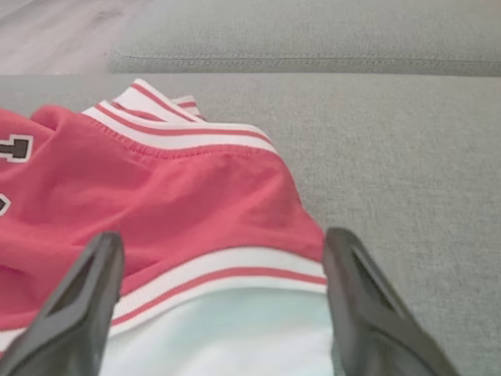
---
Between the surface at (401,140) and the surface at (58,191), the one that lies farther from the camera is the surface at (401,140).
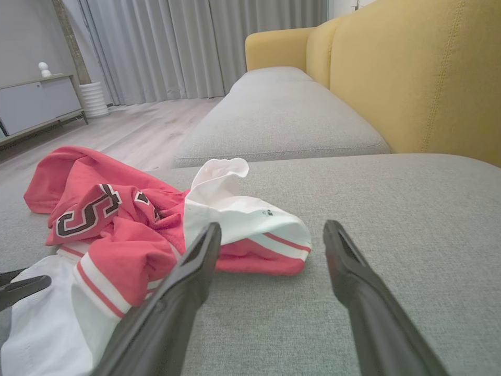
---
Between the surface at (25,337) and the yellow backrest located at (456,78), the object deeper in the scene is the yellow backrest located at (456,78).
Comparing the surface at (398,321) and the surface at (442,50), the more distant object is the surface at (442,50).
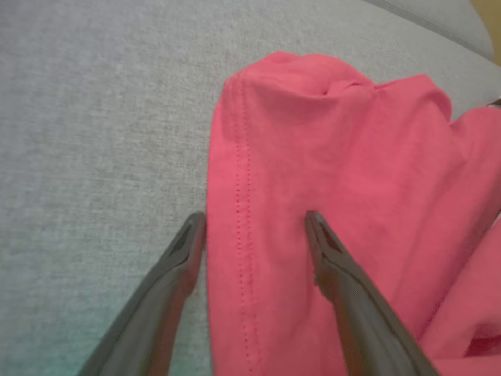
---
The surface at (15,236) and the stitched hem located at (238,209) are 7.5 centimetres apart.
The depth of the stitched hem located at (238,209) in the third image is 10.3 centimetres.
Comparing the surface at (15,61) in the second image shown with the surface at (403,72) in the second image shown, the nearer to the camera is the surface at (403,72) in the second image shown.
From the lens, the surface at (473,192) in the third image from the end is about 26.2 centimetres away.
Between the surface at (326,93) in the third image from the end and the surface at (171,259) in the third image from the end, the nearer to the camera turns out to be the surface at (171,259) in the third image from the end.
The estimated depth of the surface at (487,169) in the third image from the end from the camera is 28.1 centimetres.
